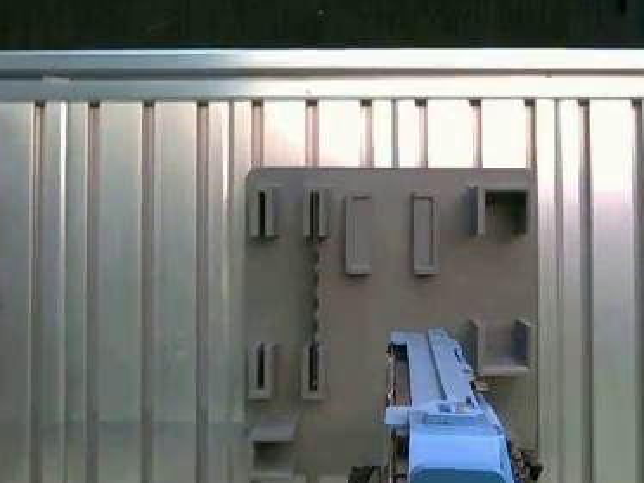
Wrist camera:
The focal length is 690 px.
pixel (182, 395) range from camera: 50.7 cm.
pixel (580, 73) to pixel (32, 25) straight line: 118.3 cm.
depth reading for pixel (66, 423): 51.5 cm.
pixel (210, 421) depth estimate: 50.5 cm.
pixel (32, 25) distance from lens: 135.4 cm.
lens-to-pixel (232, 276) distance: 50.3 cm.
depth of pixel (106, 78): 51.2 cm.
